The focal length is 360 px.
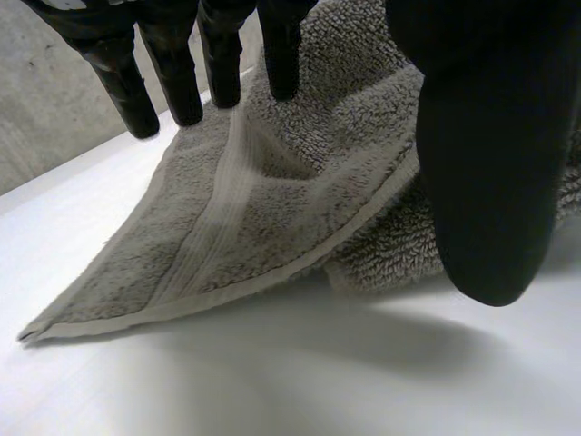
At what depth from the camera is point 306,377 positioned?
0.427 ft

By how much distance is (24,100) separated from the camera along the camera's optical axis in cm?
55.5

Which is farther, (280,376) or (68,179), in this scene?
(68,179)

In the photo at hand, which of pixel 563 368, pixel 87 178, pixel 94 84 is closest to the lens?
pixel 563 368

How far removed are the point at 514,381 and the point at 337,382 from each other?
5.6 centimetres

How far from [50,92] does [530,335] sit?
0.707 m

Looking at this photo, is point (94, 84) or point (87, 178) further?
point (94, 84)

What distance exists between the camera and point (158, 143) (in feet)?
1.769

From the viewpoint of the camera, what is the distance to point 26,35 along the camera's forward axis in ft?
1.796

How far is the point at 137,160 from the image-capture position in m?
0.490

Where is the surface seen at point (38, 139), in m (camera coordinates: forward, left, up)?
(0.576, 0.412, 0.133)

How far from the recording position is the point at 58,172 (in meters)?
0.566

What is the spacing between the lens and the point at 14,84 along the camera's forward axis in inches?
21.43

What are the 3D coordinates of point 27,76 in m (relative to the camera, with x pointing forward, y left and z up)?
(0.555, 0.415, 0.227)

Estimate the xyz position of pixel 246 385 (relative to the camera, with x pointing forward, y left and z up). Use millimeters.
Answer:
(134, 17, -62)

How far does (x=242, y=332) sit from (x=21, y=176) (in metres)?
0.593

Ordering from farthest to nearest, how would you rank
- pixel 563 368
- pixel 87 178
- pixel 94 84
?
pixel 94 84, pixel 87 178, pixel 563 368

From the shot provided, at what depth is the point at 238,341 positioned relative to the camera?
152 mm

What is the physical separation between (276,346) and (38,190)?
0.515m

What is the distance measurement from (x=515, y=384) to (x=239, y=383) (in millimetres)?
94

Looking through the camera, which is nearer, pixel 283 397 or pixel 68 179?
pixel 283 397

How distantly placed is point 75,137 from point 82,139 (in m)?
0.010

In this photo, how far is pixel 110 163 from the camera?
0.509m
